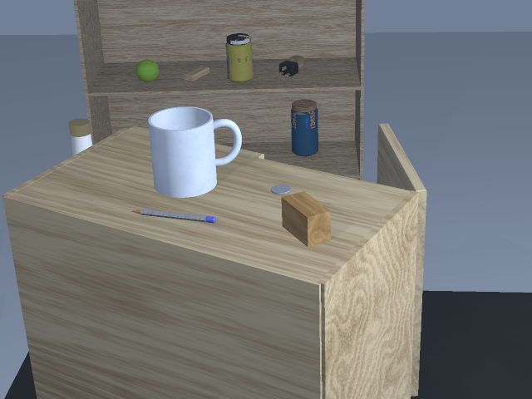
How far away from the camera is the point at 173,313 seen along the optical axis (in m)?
1.122

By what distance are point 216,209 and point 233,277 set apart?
125 mm

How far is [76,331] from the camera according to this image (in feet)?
4.027

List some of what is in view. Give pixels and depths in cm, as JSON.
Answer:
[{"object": "mug", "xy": [187, 150], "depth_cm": 115.3}, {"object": "block", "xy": [306, 219], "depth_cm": 104.8}]

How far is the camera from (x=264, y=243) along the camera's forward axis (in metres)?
1.073

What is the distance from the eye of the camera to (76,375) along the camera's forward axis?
126.4cm

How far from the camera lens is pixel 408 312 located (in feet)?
4.029

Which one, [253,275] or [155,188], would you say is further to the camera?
[155,188]

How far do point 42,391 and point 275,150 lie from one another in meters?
1.717

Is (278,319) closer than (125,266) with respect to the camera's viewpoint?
Yes

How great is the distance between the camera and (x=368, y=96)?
4842 mm

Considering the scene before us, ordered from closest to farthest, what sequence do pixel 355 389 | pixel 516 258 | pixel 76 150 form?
pixel 355 389 → pixel 76 150 → pixel 516 258

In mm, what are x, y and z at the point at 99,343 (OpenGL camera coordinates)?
(-204, -177, -1214)

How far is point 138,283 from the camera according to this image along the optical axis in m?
1.132

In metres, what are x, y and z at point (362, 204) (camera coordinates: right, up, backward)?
(0.112, -0.005, -1.148)

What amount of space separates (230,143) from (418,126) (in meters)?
1.670

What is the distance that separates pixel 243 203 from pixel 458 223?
2583 millimetres

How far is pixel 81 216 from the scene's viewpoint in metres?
1.144
